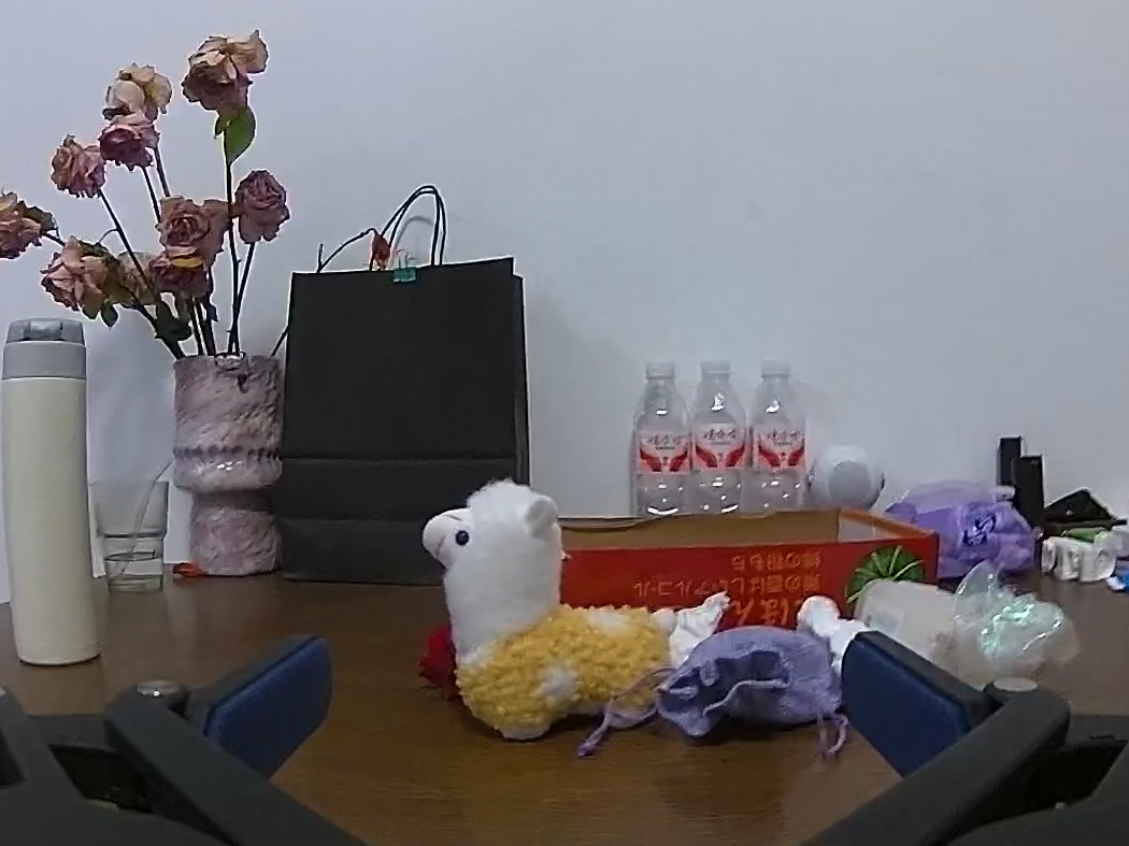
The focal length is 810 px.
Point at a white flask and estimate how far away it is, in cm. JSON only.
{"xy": [46, 496], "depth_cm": 42.2}
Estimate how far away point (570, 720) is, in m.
0.377
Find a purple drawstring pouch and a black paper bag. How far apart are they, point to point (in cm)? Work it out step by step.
Purple drawstring pouch: pixel (748, 684), depth ≈ 32.6 cm
Black paper bag: pixel (403, 420), depth ≈ 77.9 cm
Difference across the image ≈ 27.9 cm
Depth difference = 77.9 - 32.6 = 45.3 cm
Straight-line distance = sqrt(difference across the image^2 + depth difference^2) = sqrt(27.9^2 + 45.3^2) = 53.2 cm
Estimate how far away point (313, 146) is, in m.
0.896
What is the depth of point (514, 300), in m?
0.787
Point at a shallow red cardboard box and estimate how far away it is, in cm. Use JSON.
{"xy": [754, 571], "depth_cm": 49.4}
